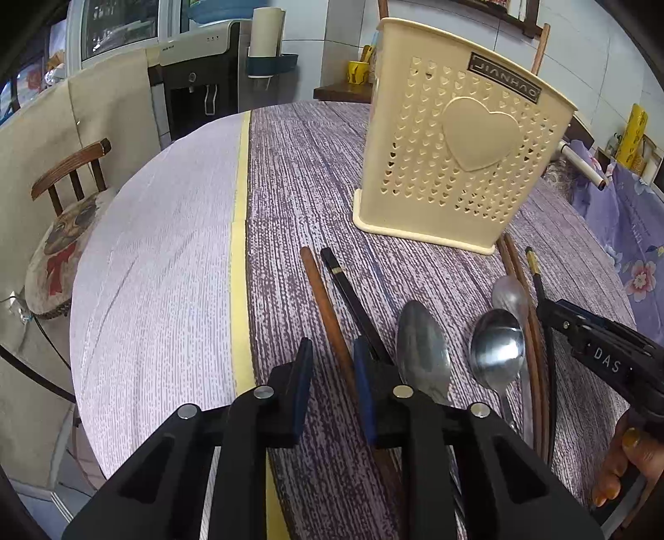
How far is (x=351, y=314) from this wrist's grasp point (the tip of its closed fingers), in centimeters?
2.4

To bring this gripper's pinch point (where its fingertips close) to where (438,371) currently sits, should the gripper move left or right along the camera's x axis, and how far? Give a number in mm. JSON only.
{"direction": "right", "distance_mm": 54}

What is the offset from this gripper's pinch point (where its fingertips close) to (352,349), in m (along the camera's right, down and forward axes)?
(0.011, 0.003, 0.002)

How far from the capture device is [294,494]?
8.2 cm

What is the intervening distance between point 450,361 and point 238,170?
25.8cm

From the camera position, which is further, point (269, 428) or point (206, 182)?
point (206, 182)

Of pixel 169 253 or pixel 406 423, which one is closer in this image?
pixel 406 423

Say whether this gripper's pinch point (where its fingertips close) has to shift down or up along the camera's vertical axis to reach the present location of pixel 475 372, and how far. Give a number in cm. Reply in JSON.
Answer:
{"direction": "down", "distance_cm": 1.9}

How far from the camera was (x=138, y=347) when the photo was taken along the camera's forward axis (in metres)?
0.114

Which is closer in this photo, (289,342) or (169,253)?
(289,342)

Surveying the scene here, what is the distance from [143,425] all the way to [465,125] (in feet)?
0.804

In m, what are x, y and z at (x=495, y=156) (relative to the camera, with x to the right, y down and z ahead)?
(0.107, -0.080, 0.127)

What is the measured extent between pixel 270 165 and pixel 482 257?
9.08 inches

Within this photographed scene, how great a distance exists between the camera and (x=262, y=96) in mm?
650

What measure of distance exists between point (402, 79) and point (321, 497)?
0.693 ft

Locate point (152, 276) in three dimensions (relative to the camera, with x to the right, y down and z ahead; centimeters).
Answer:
(-12.7, -0.2, 14.7)

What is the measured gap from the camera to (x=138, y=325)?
4.84 inches

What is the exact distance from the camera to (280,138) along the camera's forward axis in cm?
30.4

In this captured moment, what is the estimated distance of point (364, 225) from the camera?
0.193m

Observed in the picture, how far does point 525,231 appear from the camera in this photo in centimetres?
23.5

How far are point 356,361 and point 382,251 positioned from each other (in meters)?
0.099

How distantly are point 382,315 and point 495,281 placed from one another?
0.358ft

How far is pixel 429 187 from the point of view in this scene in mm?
160

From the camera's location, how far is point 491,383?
0.118 meters

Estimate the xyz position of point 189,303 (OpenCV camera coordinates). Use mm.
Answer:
(-88, 15, 138)

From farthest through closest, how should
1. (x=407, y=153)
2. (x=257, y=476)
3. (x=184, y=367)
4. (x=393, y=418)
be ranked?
(x=407, y=153) > (x=184, y=367) > (x=393, y=418) > (x=257, y=476)

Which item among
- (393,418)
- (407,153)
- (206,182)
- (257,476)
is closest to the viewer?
(257,476)
